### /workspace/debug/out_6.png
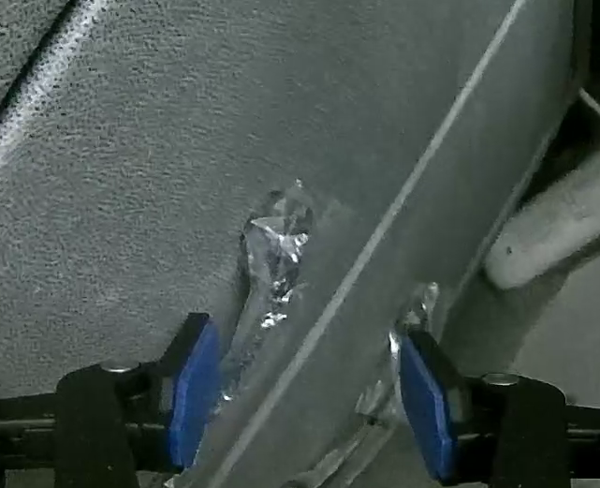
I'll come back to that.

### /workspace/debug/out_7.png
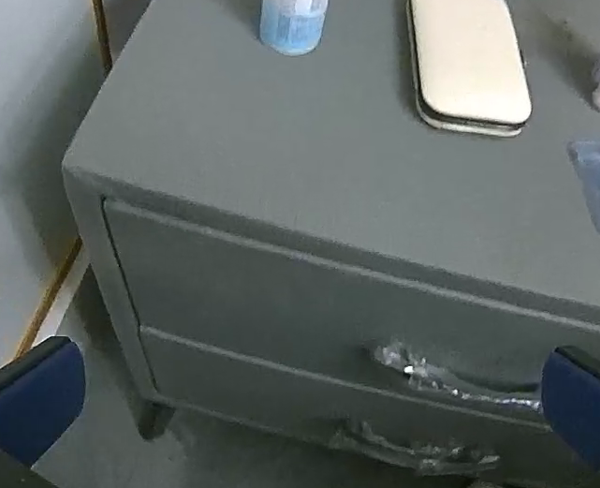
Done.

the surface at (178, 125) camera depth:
13 inches
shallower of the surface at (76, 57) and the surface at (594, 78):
the surface at (594, 78)
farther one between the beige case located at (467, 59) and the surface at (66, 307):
the surface at (66, 307)
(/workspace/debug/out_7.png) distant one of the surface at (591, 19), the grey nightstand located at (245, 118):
the surface at (591, 19)
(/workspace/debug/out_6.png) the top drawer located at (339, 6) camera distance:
8 inches
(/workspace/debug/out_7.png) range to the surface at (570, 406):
5 inches
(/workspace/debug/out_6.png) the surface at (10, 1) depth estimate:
5 inches
